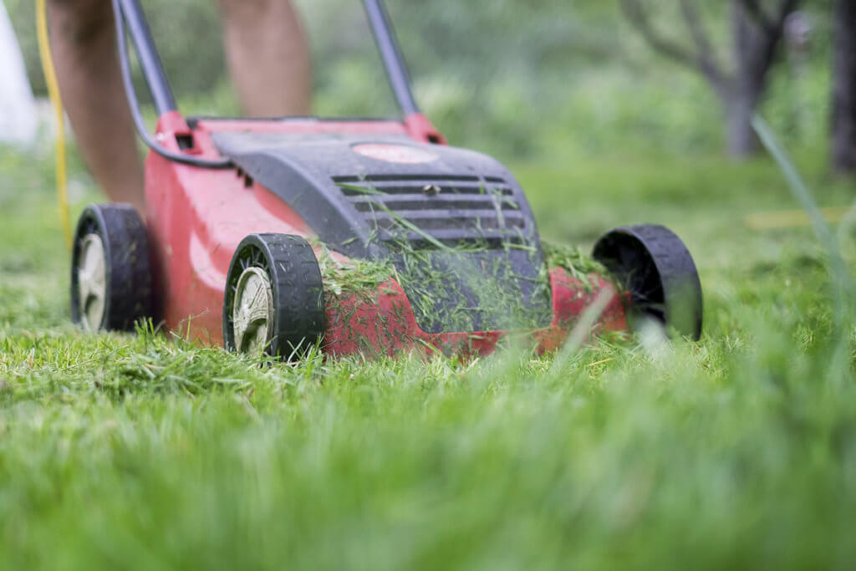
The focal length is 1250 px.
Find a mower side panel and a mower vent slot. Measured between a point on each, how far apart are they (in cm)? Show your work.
Mower side panel: pixel (202, 236), depth ≈ 130.6 cm
Mower vent slot: pixel (438, 210), depth ≈ 127.7 cm
Offset in the image plane ≈ 24.7 cm
Depth offset = 130.6 − 127.7 = 2.9 cm
Straight-line distance = √(offset in the image plane² + depth offset²) = √(24.7² + 2.9²) = 24.9 cm
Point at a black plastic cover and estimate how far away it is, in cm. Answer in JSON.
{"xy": [414, 219], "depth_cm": 125.3}
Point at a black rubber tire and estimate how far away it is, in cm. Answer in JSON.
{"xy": [116, 265], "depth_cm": 138.1}
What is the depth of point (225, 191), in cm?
134.8
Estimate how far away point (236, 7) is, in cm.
165.8
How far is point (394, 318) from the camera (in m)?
1.161
